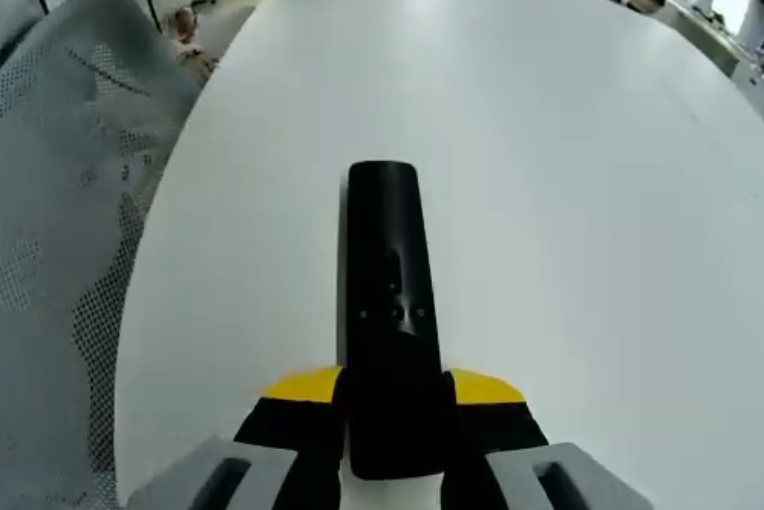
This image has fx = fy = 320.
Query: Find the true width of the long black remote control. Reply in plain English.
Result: Looks like 3.5 cm.
